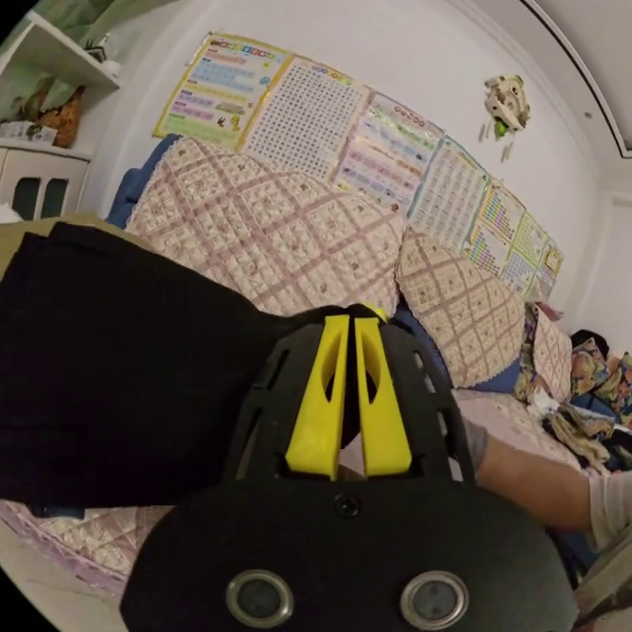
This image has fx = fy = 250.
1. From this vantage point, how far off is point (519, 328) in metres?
around 1.51 meters
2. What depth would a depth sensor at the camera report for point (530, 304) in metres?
around 1.69 meters
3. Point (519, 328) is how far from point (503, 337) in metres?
around 0.29 meters
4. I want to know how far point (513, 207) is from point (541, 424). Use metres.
around 1.94 meters
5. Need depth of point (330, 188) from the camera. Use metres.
around 1.09 meters
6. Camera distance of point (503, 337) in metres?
around 1.42 meters
